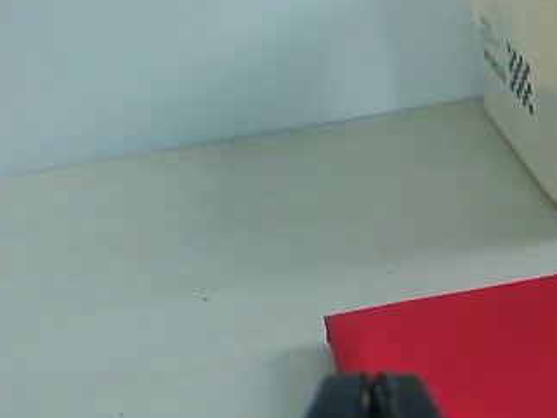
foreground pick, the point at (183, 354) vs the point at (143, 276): the point at (183, 354)
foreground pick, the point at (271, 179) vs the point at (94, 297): the point at (94, 297)
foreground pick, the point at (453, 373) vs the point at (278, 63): the point at (453, 373)
